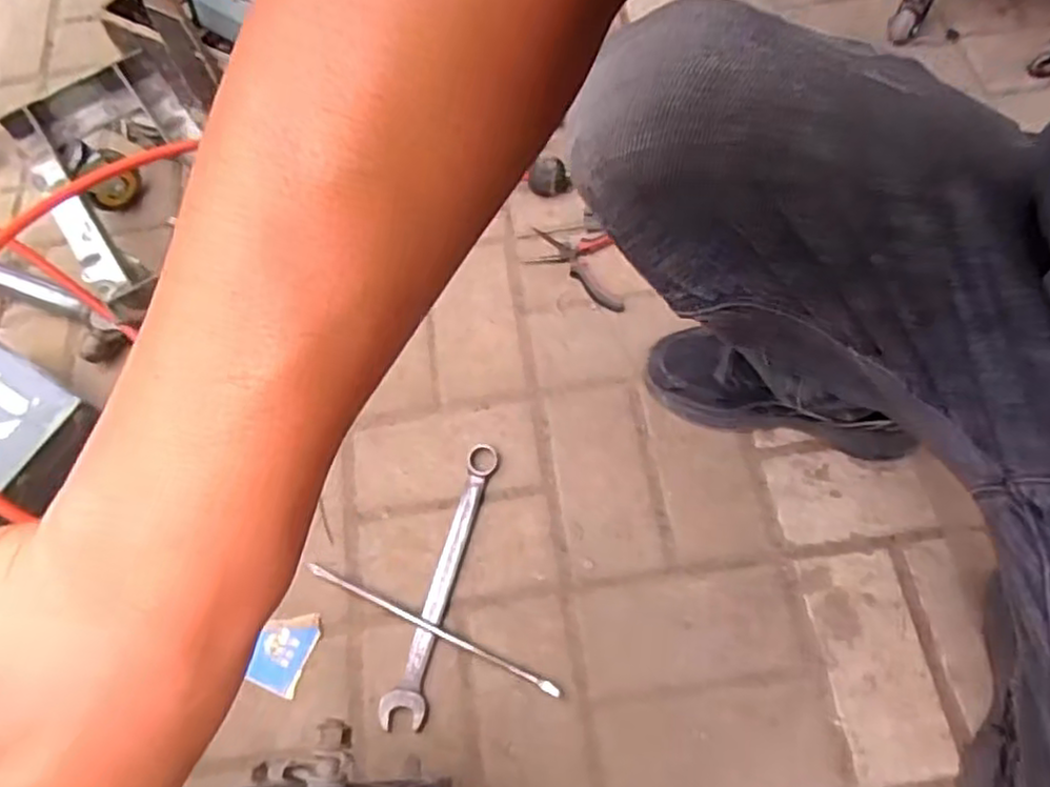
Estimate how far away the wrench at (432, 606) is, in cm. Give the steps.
Opposite edges: (470, 451), (389, 730)
True size across the line of sight ≈ 27.3 cm
Apparent size = sqrt((470 - 389)^2 + (730 - 451)^2) = 291 px
Focal length ≈ 730 px
Depth = focal length * true size / apparent size = 730 * 27.3 / 291 = 68.5 cm
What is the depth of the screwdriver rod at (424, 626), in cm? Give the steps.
Opposite edges: (307, 564), (564, 694)
True size across the line of sight ≈ 26.0 cm
Apparent size = sqrt((564 - 307)^2 + (694 - 564)^2) = 288 px
Depth = focal length * true size / apparent size = 730 * 26.0 / 288 = 65.9 cm
